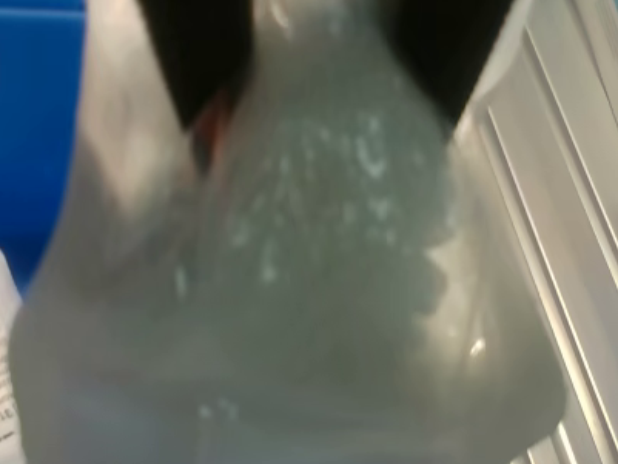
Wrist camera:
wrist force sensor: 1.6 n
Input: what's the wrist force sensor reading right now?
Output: 1.6 n
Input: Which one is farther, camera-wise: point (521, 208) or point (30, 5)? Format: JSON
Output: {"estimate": "point (521, 208)"}
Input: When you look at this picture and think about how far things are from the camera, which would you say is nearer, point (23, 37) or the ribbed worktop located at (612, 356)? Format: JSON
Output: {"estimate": "point (23, 37)"}
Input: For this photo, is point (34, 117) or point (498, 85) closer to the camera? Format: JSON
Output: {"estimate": "point (34, 117)"}
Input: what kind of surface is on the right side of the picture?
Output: it's a silvery, metallic-looking surface with long parallel ridges.
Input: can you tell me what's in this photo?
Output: a blurry close-up of a shiny, greyish see-through plastic bag or wrapper by two dark gripper fingers, with something blue on the left and a ridged silvery surface on the right.
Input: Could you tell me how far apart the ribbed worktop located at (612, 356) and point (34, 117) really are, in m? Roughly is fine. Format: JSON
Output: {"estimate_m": 0.25}
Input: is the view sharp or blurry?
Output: pretty blurry
